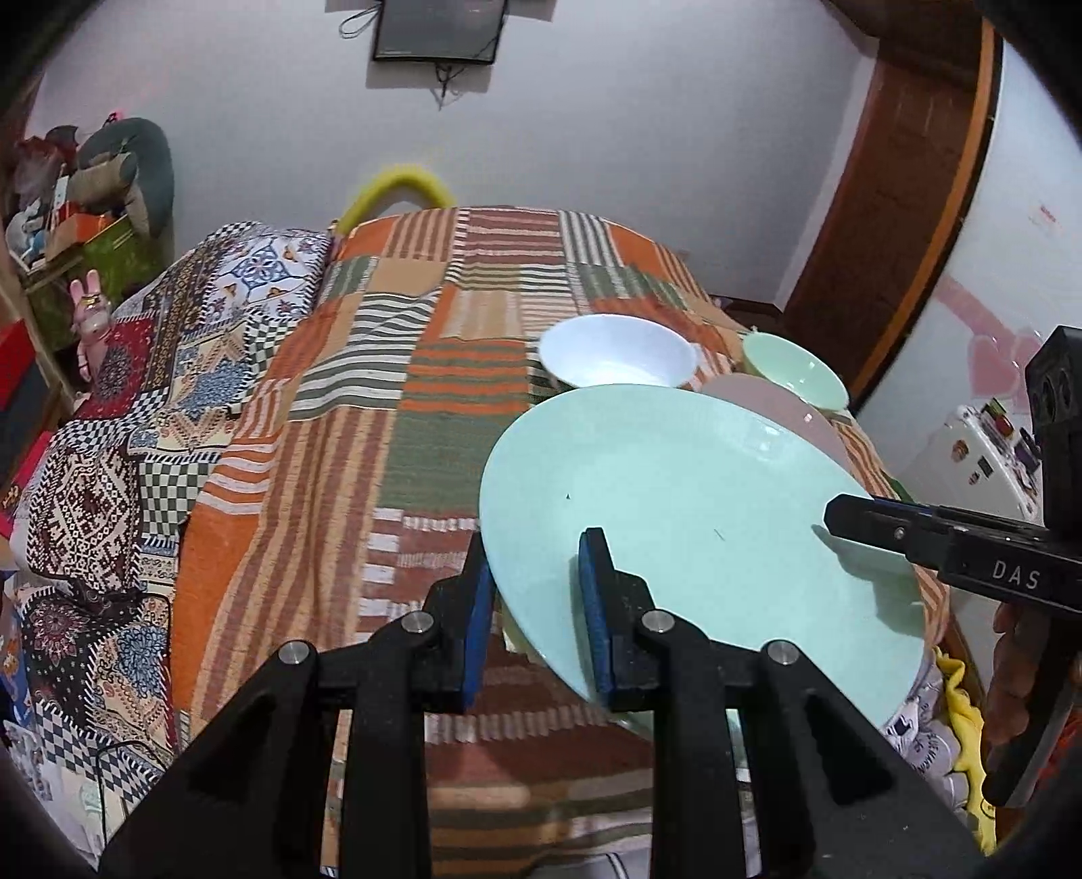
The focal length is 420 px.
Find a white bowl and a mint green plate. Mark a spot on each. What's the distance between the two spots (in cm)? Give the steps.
White bowl: pixel (592, 349), depth ≈ 41.0 cm
Mint green plate: pixel (708, 502), depth ≈ 15.5 cm
Gap across the image ≈ 11.5 cm
Depth gap = 41.0 - 15.5 = 25.5 cm
Distance = √(gap across the image² + depth gap²) = √(11.5² + 25.5²) = 28.0 cm
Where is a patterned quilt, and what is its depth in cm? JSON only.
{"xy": [336, 502], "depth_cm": 27.7}
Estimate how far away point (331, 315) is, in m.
0.52
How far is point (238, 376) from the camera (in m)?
0.46
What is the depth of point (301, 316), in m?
0.55
